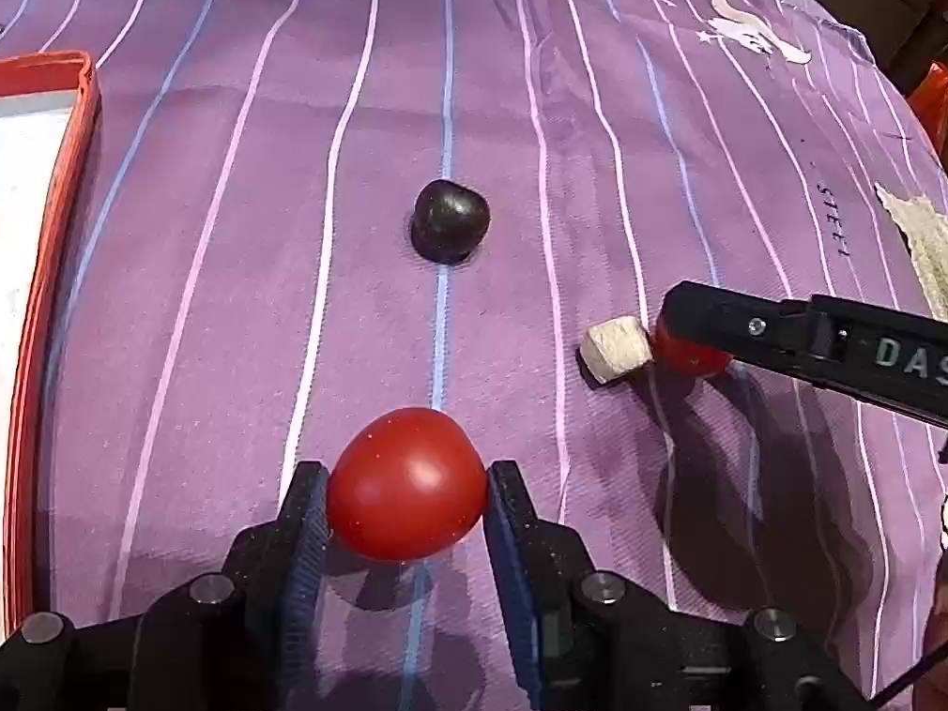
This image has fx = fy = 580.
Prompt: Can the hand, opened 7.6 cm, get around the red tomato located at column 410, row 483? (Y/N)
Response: Y.

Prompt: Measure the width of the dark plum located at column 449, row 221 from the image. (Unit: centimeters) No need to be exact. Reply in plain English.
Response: The dark plum located at column 449, row 221 measures 3 cm across.

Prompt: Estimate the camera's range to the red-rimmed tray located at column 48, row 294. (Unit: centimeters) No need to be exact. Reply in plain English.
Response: The camera is separated from the red-rimmed tray located at column 48, row 294 by 16 cm.

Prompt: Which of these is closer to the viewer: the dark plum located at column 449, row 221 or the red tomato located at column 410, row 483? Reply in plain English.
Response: In this photo, of the dark plum located at column 449, row 221 and the red tomato located at column 410, row 483, the one closer to the camera is the red tomato.

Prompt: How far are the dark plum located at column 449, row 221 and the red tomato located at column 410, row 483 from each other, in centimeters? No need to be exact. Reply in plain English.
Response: A string stretched from the dark plum located at column 449, row 221 to the red tomato located at column 410, row 483 would measure 12 cm.

